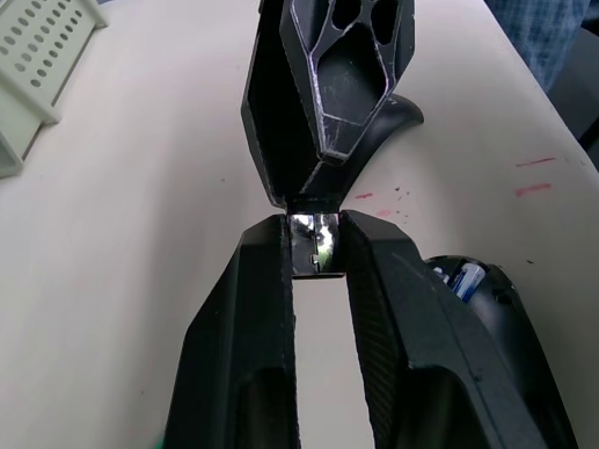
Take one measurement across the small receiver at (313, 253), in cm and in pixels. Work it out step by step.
Real size ≈ 1.3 cm
Opposite edges: (312, 215), (315, 276)
Apparent size = √((315 − 312)² + (276 − 215)²) = 61 px
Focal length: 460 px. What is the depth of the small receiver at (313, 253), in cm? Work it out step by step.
Depth = focal length × real size / apparent size = 460 × 1.3 / 61 = 9.8 cm
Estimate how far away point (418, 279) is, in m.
0.071
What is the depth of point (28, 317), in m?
0.322
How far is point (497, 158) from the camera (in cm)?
29.0
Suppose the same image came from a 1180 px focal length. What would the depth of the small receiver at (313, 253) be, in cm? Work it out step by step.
Depth = focal length × real size / apparent size = 1180 × 1.3 / 61 = 25.1 cm
